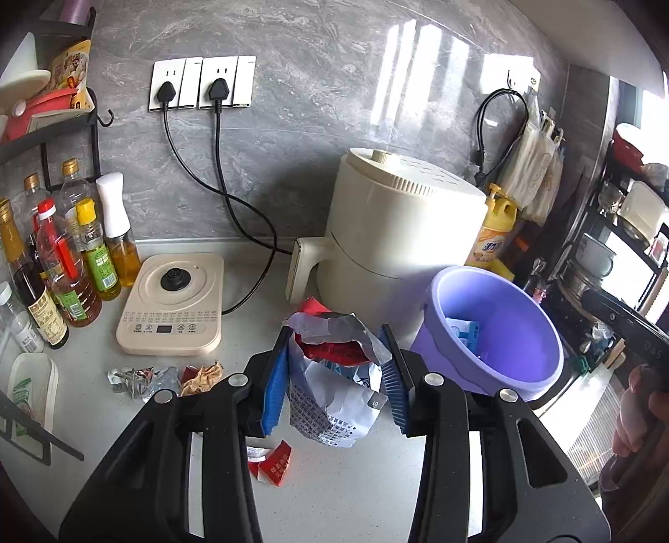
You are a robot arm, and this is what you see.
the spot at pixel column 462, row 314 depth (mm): 341
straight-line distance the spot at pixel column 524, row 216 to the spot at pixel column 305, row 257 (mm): 633
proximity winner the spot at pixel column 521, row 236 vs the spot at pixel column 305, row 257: spot at pixel column 305, row 257
